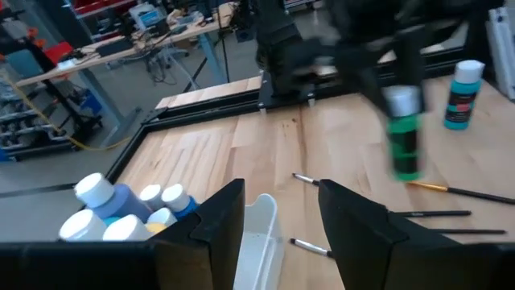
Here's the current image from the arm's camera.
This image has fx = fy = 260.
> Along whichever side is longest, how long is the bottle at <465, 85>, in centimeters? Round it. Don't use digits.
ten centimetres
> Guess how far the white cap at <93, 188> is from the lens. (in centimeters) Round it. Don't use digits.
twenty-four centimetres
> What's the distance from my viewpoint to the bottle at <465, 85>, in centimeters? Round it. Don't use digits.
thirty-five centimetres
